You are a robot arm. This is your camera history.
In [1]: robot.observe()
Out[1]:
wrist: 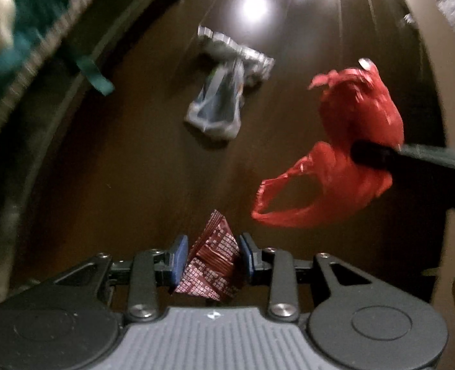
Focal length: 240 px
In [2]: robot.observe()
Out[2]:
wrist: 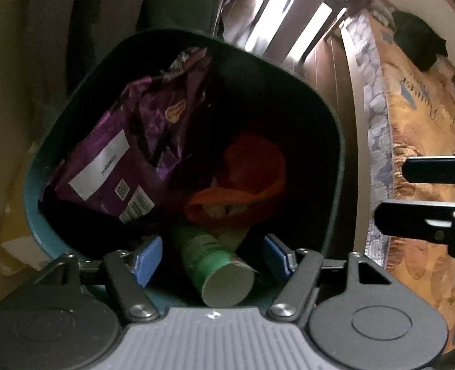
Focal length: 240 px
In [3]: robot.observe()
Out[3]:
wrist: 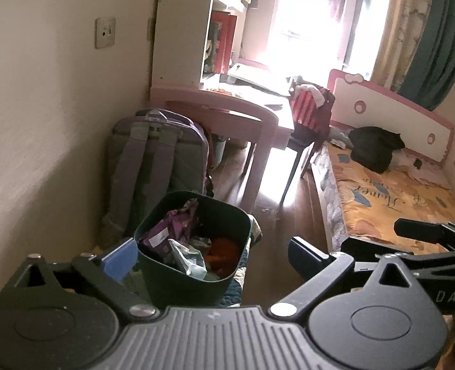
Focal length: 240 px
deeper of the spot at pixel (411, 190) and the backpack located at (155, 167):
the spot at pixel (411, 190)
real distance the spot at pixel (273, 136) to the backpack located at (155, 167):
47.6 centimeters
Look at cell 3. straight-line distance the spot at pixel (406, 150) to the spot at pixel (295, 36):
143.8 centimeters
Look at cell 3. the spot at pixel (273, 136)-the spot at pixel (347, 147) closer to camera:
the spot at pixel (273, 136)
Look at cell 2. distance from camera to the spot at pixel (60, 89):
29.7 centimeters
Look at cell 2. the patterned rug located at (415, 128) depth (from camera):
71.5 centimeters
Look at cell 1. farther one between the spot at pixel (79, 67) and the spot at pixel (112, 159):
the spot at pixel (112, 159)
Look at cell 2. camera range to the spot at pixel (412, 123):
71.6 centimeters
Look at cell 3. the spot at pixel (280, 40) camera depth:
175.0 centimeters
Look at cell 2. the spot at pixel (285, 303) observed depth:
6.4 centimeters
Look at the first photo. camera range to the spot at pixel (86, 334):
4.3 centimeters
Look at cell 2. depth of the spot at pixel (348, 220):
94.3 centimeters
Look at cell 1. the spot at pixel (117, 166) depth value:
26.8 centimeters
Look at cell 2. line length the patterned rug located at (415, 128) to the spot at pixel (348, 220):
48.5 centimeters
